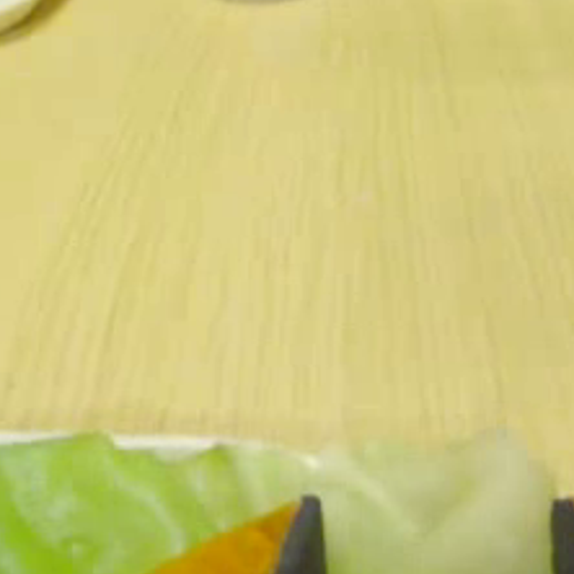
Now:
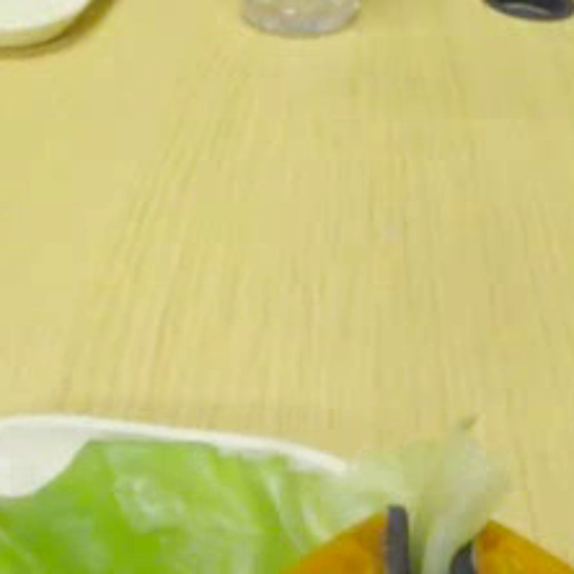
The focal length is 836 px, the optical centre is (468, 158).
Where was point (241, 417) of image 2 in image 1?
[197, 406]
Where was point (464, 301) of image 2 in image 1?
[445, 264]
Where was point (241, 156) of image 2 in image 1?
[205, 127]
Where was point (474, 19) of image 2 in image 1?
out of view
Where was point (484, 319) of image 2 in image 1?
[468, 282]
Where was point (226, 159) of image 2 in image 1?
[188, 131]
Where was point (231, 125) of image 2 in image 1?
[195, 97]
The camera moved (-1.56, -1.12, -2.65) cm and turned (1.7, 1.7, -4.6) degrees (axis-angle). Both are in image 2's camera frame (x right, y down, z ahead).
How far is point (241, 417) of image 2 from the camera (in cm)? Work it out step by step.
In image 1: (197, 406)
Lens distortion: too large to triangulate
Estimated depth ≈ 20.6 cm
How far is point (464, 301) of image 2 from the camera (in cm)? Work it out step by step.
In image 1: (445, 264)
Lens distortion: too large to triangulate
Estimated depth ≈ 26.3 cm
